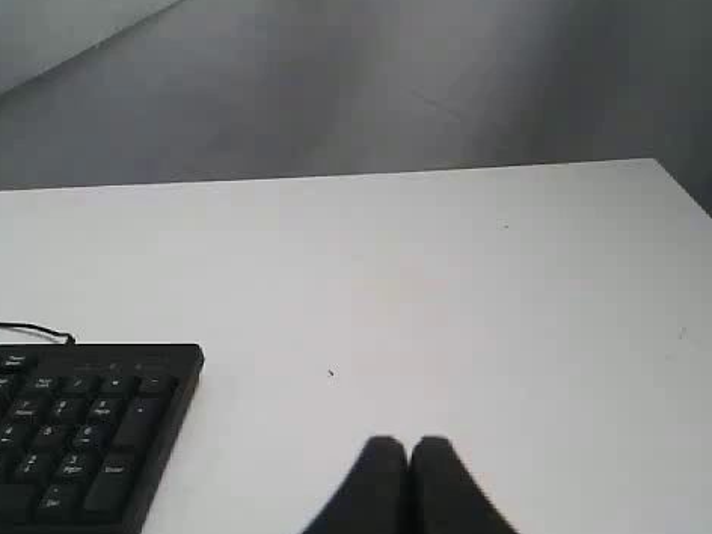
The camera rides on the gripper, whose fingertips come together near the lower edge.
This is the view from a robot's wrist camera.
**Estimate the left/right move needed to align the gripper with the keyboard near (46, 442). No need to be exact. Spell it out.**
Fifteen centimetres left

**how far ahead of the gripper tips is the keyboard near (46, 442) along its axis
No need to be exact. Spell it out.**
Nineteen centimetres

